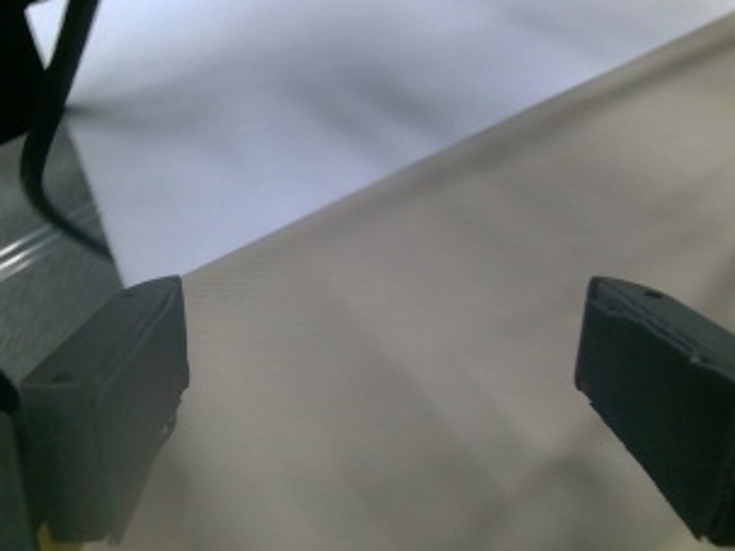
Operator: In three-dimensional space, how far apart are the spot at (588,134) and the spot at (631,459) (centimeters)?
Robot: About 11.2 cm
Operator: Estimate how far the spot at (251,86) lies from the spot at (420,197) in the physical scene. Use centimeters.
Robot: About 9.9 cm
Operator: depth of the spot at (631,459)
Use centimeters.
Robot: About 12.8 cm
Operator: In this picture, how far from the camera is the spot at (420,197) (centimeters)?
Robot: About 17.9 cm
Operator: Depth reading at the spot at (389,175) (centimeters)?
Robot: About 18.7 cm
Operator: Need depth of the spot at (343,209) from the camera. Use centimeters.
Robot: About 18.0 cm
